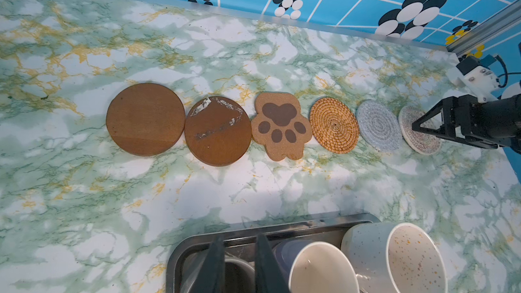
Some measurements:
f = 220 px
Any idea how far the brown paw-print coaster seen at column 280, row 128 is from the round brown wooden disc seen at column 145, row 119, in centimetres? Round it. 22
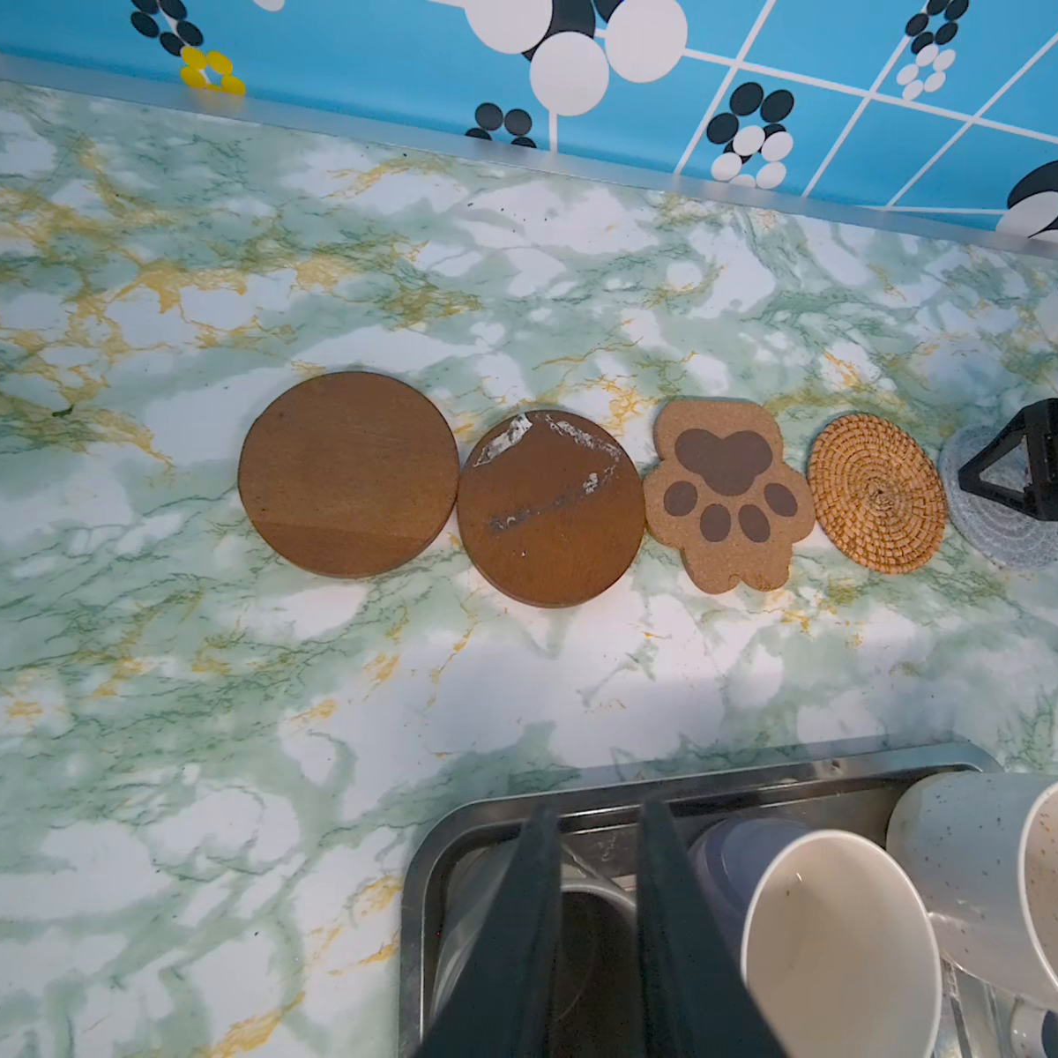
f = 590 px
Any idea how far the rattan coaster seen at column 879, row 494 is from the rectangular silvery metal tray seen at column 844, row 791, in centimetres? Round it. 18
